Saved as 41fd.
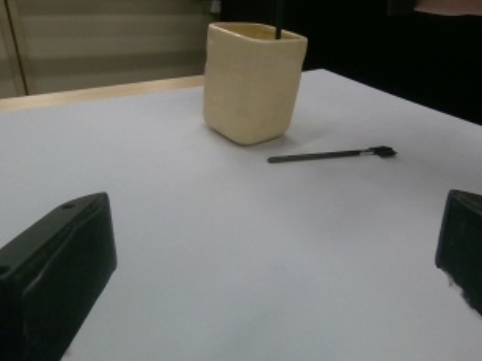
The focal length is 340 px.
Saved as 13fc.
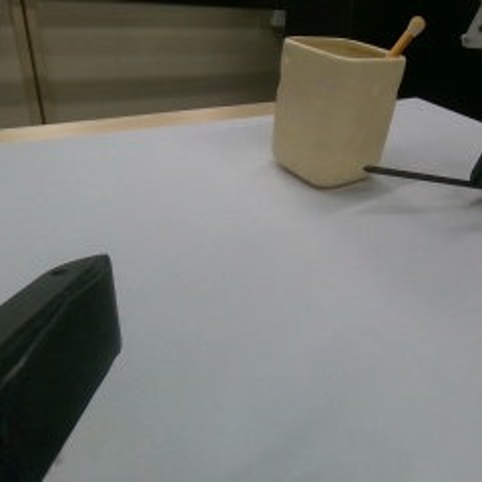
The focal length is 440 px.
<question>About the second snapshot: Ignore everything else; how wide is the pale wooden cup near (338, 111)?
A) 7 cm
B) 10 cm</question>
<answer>B) 10 cm</answer>
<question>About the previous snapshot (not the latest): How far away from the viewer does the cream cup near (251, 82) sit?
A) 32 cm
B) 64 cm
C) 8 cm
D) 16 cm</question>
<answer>A) 32 cm</answer>
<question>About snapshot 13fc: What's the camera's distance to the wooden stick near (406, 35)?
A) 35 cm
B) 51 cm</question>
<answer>A) 35 cm</answer>
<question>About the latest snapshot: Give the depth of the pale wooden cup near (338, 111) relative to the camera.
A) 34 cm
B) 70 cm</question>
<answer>A) 34 cm</answer>
